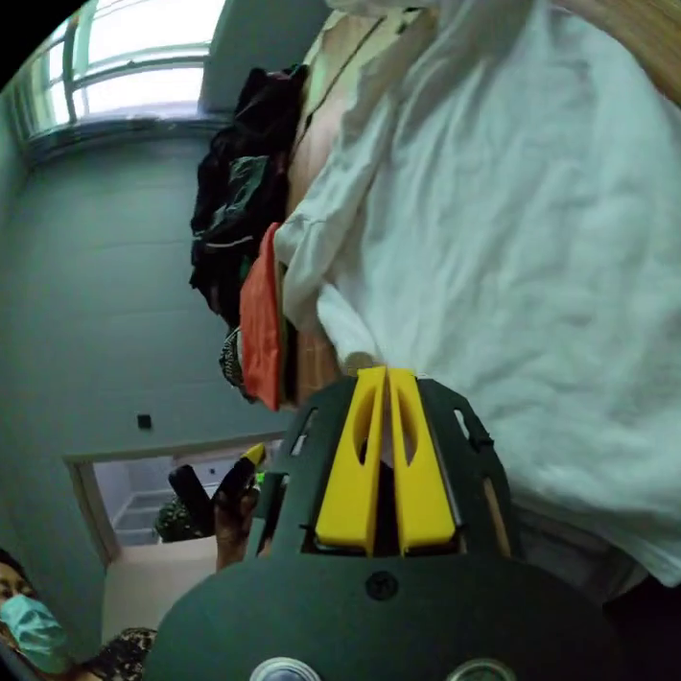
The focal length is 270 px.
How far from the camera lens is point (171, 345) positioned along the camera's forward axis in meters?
2.204

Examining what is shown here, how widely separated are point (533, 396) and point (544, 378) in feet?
0.053

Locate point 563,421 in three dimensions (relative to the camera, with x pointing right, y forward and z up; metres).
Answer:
(0.146, 0.130, -0.049)

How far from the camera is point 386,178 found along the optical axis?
0.345m

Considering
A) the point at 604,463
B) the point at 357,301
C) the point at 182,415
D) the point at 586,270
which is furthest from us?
the point at 182,415

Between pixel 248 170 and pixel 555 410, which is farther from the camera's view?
pixel 248 170

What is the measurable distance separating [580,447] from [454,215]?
0.228 m

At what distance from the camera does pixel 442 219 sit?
0.248 metres

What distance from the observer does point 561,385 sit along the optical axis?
0.135m

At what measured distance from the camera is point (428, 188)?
269 millimetres

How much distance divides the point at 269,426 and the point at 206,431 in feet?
1.988

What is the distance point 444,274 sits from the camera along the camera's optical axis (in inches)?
9.50

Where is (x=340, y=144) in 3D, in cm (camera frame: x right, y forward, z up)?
(-1.5, 43.1, 36.1)

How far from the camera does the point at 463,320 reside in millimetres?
219

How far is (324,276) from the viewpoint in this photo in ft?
1.471

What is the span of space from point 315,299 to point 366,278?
5.71 inches

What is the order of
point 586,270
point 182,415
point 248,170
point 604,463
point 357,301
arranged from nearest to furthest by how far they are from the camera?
point 604,463
point 586,270
point 357,301
point 248,170
point 182,415

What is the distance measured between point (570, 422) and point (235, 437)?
2676 mm

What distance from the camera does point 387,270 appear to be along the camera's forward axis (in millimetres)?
327

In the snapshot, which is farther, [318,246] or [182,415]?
[182,415]

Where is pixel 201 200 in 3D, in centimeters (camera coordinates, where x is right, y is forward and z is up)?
(-68.9, 115.9, 68.8)

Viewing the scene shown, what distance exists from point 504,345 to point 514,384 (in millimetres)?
31

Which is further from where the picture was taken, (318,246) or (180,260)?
(180,260)
